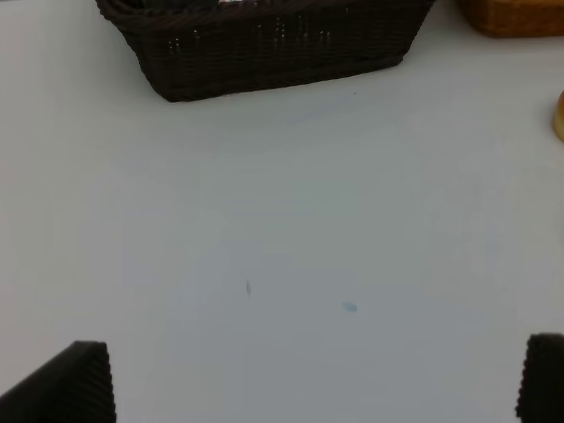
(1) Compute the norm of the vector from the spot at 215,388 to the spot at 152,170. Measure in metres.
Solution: 0.189 metres
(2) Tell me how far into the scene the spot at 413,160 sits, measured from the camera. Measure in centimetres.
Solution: 50.8 centimetres
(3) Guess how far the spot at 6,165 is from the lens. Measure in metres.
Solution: 0.483 metres
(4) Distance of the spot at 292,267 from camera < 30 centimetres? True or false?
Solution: false
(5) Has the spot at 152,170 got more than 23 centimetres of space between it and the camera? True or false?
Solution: true
